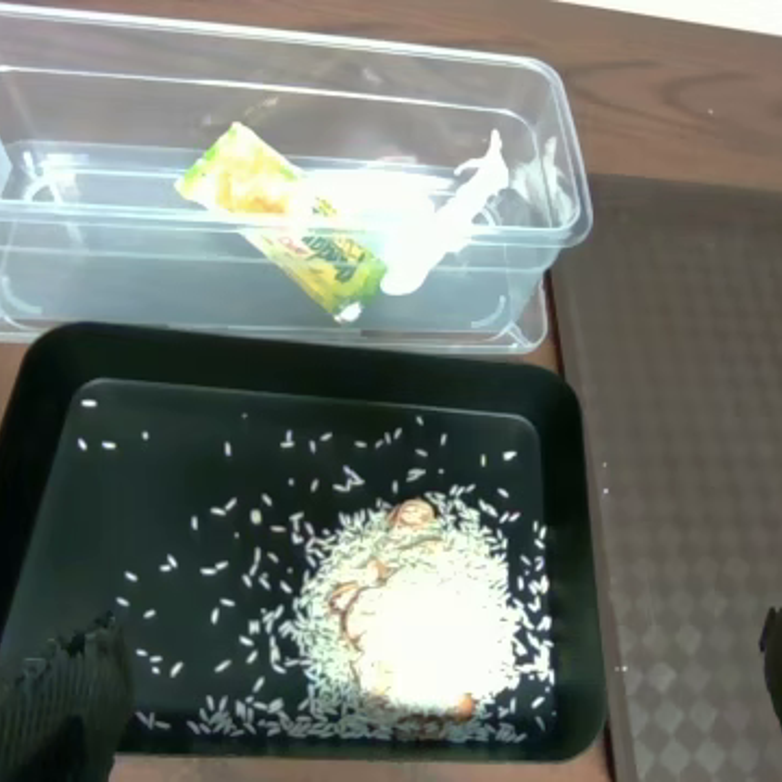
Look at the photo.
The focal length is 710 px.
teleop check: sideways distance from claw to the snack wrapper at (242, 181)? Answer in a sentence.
To be in line with the snack wrapper at (242, 181), the fingertips should slide 11.7 centimetres to the left.
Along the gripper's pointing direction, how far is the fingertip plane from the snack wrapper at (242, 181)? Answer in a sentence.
In the gripper's forward direction, the gap from the tips to the snack wrapper at (242, 181) measures 35.2 centimetres.
